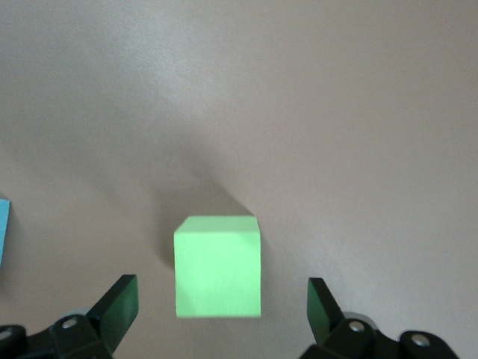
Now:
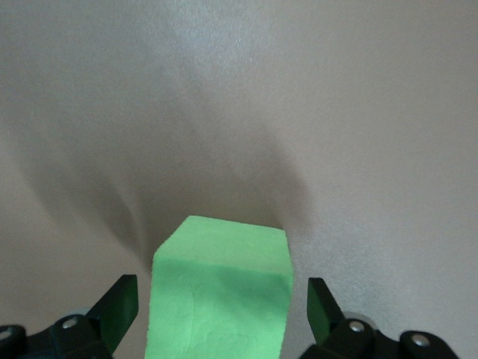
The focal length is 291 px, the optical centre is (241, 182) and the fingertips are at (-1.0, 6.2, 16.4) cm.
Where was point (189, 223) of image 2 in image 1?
[190, 220]
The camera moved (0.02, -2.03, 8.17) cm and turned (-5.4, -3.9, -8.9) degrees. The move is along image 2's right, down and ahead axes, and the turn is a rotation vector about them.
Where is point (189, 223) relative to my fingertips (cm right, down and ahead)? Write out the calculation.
Same point in image 1: (190, 220)
Lens distortion: small
Corrected for the turn = (190, 220) rotated by (5.4, 3.9, 8.9) degrees = (207, 186)
Shift in y = 186 - 223 = -37 px
Pixels from centre = 186 - 182 = 4 px
Depth = (focal length · move down - pixels from centre · move ahead) / shift = (291 · (-2.03) - 4 · 8.17) / (-37) = (-590.73 - 32.68) / (-37) = -623.41 / (-37) = 16.8 cm
Right of the camera = (x - centre x) · depth / focal length = (189 - 241) · 16.8 / 291 = -3.0 cm
Down from the camera = (y - centre y) · depth / focal length = (223 - 182) · 16.8 / 291 = 2.4 cm
Offset = (right, down, depth) - fingertips = (-3.0, 2.4, 16.8) - (-1.0, 6.2, 16.4) = (-2.0, -3.8, 0.4) cm
If I closed now, would that point be between the fingertips? no
